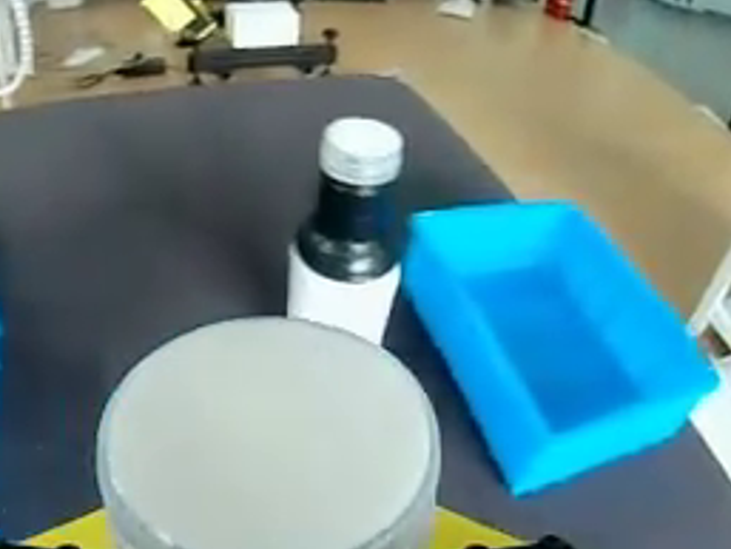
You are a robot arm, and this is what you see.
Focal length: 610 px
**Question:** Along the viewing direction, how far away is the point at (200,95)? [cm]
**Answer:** approx. 76.5 centimeters

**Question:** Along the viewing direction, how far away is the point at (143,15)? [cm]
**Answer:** approx. 327.8 centimeters

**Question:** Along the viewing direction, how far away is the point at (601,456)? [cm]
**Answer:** approx. 38.6 centimeters

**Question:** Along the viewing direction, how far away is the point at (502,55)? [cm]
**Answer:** approx. 332.7 centimeters

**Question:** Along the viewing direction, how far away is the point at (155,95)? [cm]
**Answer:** approx. 75.5 centimeters

